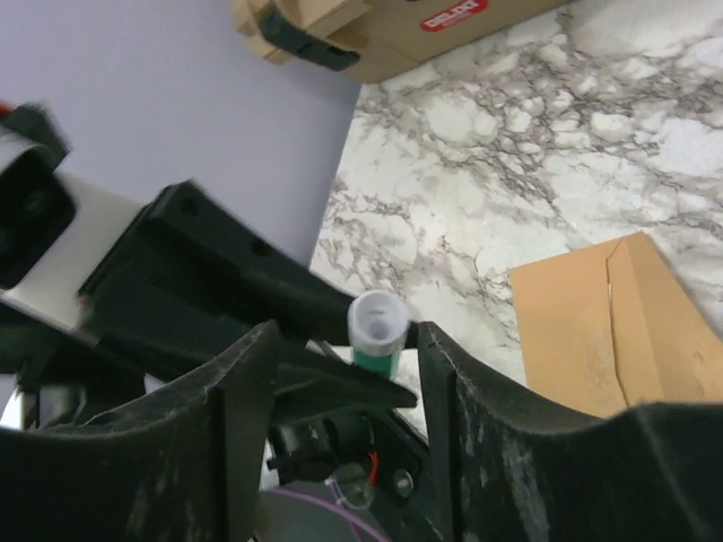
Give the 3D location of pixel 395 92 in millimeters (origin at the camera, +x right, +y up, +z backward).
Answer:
(42, 247, -600)

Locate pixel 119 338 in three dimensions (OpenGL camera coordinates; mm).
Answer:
(-86, -23, -155)

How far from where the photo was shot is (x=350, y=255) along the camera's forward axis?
646 millimetres

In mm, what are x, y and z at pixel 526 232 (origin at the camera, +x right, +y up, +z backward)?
(159, 41, -434)

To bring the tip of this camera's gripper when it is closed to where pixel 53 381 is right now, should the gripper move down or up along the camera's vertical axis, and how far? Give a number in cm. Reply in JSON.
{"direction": "down", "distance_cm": 4.0}

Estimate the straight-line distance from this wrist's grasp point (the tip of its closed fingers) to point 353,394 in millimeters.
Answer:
35

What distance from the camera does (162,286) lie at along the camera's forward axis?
177 mm

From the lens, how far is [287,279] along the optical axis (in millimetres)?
180

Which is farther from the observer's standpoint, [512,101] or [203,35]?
[203,35]

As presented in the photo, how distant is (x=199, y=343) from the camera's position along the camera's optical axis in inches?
6.37

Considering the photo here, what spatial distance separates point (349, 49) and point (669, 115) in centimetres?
31.7

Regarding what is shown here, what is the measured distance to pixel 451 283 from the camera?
19.70 inches

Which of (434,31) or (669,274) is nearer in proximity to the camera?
(669,274)

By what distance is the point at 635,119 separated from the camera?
1.198ft

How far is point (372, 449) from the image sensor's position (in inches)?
22.07

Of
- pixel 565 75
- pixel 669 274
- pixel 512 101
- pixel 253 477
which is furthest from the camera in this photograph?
pixel 512 101

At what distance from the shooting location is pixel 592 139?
392 mm

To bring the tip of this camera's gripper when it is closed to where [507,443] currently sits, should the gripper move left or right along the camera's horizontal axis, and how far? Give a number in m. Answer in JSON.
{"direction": "right", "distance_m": 0.024}

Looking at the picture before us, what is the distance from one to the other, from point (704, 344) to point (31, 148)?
15.27 inches

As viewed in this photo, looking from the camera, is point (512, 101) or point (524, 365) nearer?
point (524, 365)

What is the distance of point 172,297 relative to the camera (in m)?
0.163

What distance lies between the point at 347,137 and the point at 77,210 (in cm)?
54.7

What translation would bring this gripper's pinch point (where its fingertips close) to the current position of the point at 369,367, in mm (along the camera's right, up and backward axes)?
(8, -15, -14)

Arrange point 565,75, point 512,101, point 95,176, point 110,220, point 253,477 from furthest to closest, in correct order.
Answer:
point 95,176
point 512,101
point 565,75
point 110,220
point 253,477

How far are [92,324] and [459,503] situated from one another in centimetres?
13.2

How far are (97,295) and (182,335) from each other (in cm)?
3.1

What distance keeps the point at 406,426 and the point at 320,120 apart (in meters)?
0.472
